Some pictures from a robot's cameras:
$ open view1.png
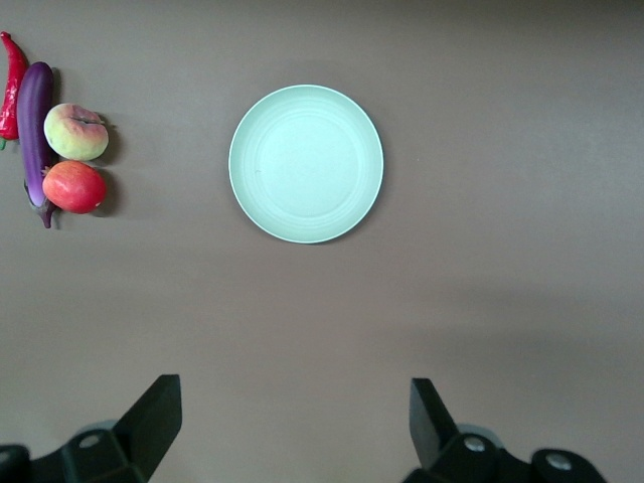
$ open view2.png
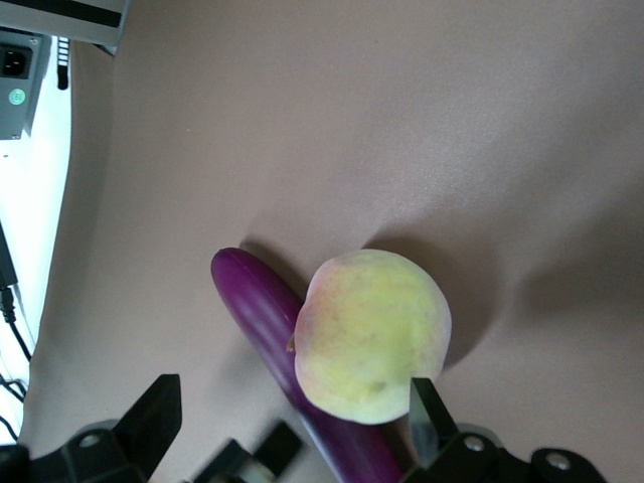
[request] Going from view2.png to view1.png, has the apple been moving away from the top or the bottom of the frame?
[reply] the bottom
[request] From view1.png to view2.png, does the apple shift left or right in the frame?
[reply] right
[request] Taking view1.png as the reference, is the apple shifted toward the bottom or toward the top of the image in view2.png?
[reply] toward the bottom
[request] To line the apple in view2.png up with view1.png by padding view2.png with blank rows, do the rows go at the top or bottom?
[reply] bottom
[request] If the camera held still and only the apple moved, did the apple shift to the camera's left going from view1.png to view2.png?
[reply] no
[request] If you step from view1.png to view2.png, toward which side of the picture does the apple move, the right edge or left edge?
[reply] right edge
